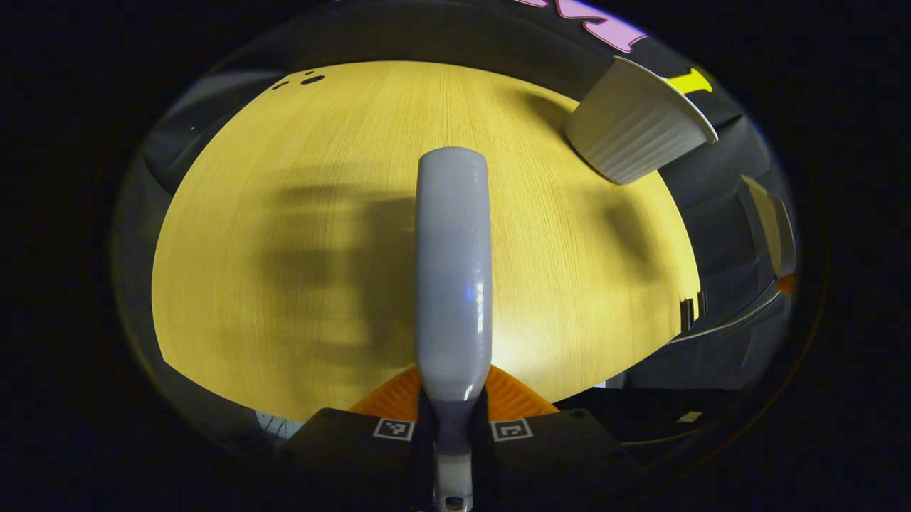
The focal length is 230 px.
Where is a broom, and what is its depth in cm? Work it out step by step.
Position in the image: (453, 270)
Edges: (415, 329), (492, 329)
Apparent span = 492 − 415 = 77 px
True span ≈ 3.7 cm
Depth = focal length × true span ÷ apparent span = 230 × 3.7 ÷ 77 = 11.1 cm
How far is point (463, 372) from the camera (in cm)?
9.5
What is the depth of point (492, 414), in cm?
7.7
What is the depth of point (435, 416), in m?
0.090
